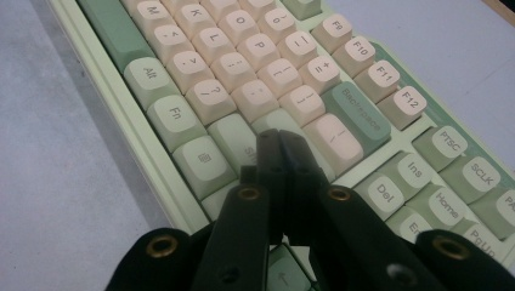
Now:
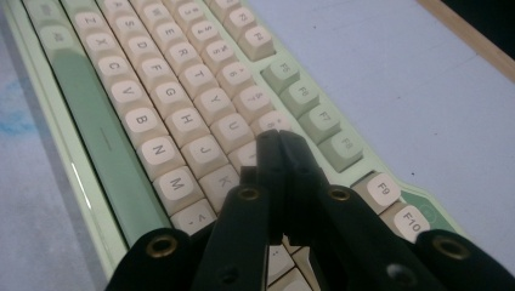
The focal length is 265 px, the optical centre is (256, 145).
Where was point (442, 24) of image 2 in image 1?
out of view
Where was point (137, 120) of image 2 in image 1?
out of view
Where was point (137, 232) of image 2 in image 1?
[118, 38]
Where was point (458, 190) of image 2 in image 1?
[416, 69]
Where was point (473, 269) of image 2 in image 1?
on the gripper
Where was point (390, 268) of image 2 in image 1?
on the gripper
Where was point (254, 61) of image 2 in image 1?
out of view
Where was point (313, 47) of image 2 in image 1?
out of view
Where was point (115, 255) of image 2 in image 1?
[100, 60]
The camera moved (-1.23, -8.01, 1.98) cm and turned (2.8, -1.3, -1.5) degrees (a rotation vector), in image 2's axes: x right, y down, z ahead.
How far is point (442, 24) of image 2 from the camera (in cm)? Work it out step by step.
Match in image 1: out of view, so can't triangulate
Depth ≈ 30.6 cm
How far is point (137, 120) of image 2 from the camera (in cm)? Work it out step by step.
Match in image 1: out of view, so can't triangulate
Depth ≈ 12.7 cm
